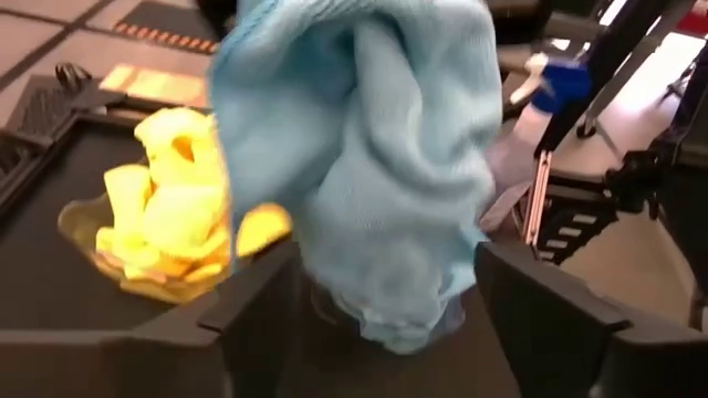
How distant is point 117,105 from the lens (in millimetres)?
580

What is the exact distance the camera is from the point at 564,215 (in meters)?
0.693

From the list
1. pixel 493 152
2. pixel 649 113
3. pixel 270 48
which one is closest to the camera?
pixel 270 48

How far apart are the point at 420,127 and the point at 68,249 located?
1.554 feet

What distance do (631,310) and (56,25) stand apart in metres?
3.047

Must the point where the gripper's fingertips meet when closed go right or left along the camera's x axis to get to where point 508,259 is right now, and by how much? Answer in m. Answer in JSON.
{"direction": "right", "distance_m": 0.028}

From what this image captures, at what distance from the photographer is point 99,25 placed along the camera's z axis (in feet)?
7.436

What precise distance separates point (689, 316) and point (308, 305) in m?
2.102

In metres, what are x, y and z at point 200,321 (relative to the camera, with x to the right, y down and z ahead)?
(-0.027, 0.021, 0.062)

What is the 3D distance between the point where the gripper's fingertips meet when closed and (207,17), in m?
0.169

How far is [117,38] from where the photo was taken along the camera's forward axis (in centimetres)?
222.5

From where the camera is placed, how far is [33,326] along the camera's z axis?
0.374m

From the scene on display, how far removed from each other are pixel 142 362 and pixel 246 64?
0.124 m

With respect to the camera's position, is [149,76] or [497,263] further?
[149,76]

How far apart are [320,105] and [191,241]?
0.228 metres

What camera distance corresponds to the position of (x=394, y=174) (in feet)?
0.567

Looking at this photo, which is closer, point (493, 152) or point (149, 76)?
point (493, 152)

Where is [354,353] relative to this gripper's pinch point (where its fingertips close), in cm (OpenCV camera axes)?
(-1.3, 15.9, 31.2)

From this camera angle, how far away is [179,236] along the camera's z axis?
1.076 ft

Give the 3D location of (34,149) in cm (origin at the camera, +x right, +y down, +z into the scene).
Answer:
(-44.0, -7.2, 48.5)

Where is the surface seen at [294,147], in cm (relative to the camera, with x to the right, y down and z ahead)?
(-2.8, -2.5, 16.3)

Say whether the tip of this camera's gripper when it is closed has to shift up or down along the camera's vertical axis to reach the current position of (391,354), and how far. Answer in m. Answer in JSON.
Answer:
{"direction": "down", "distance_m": 0.163}

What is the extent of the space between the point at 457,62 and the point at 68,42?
2744mm

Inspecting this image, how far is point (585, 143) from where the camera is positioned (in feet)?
8.308

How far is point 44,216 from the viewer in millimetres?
455

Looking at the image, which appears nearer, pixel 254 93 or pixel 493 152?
pixel 254 93

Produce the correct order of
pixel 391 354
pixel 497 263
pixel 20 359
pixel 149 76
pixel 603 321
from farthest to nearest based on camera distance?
pixel 149 76
pixel 391 354
pixel 497 263
pixel 603 321
pixel 20 359
